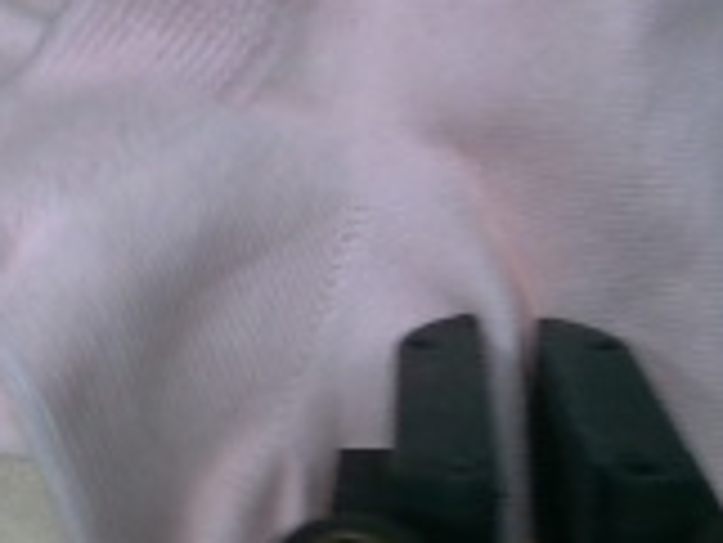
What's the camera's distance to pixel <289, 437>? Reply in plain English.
Along the camera's viewing axis, pixel <289, 437> is 3.8 inches out.
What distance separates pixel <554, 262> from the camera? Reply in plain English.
The distance from the camera to pixel <554, 262> comes out to 3.9 inches.
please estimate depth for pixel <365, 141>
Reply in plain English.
The distance from the camera to pixel <365, 141> is 4.0 inches.
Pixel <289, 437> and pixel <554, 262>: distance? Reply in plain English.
The segment joining pixel <289, 437> and pixel <554, 262> has a length of 1.3 inches.
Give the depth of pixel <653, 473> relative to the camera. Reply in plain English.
The distance from the camera to pixel <653, 473> is 2.8 inches.
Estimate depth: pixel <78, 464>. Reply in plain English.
The image puts pixel <78, 464> at a depth of 3.3 inches.
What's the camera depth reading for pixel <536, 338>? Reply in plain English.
Pixel <536, 338> sits 3.8 inches from the camera.
